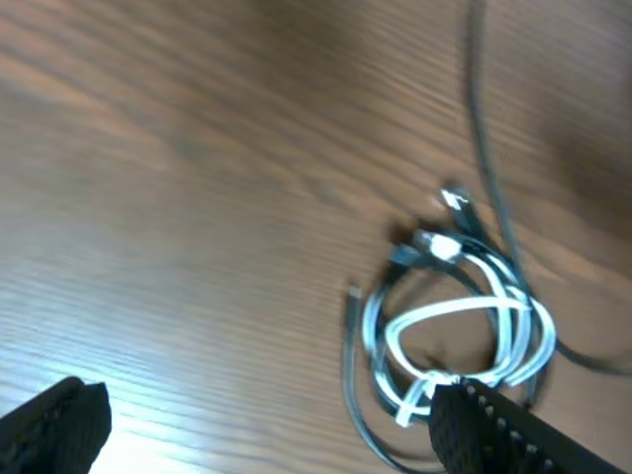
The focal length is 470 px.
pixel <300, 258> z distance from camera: 0.278 meters
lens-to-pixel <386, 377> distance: 0.294 meters
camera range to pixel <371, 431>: 0.297 meters
